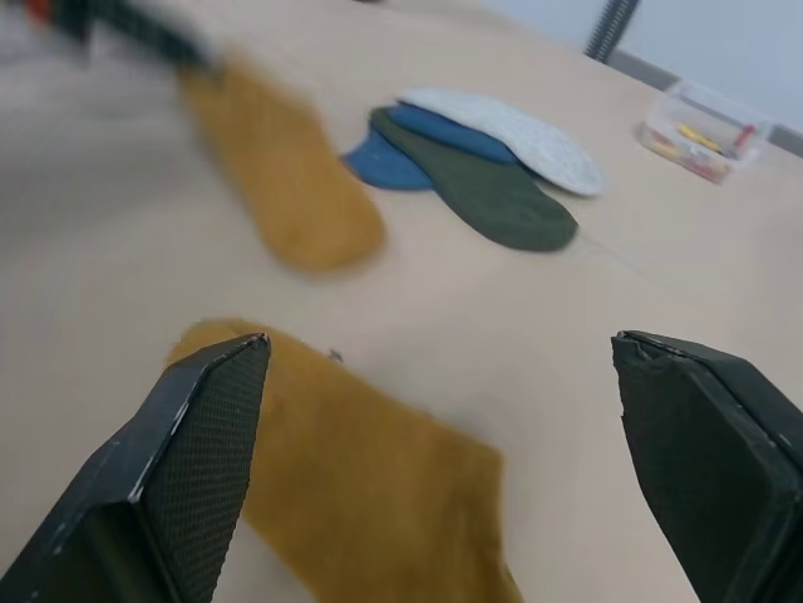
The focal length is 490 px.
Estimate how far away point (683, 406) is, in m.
0.073
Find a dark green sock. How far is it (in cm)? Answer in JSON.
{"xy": [497, 200], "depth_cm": 34.3}
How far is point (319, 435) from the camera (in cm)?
19.7
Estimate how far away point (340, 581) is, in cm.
16.2
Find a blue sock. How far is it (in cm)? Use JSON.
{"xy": [417, 119], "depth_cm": 36.3}
